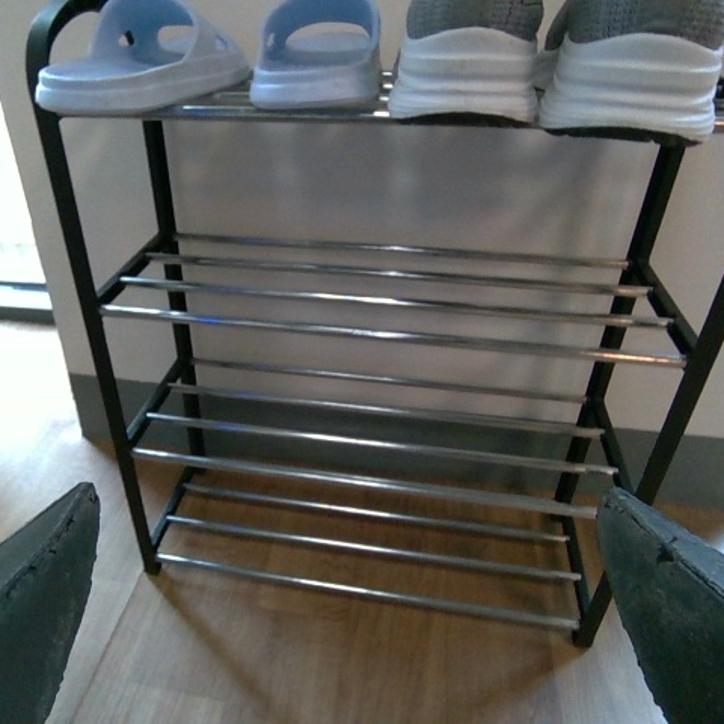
> Please say if the grey sneaker at [468, 53] is on the left or right of the tool.
right
> how far till the fingertips are even with the grey sneaker at [468, 53]
approximately 0.349 m
> Looking at the wrist camera feed, what's the up/down separation between the grey sneaker at [468, 53] and the gripper's pointing line?
up: 0.054 m
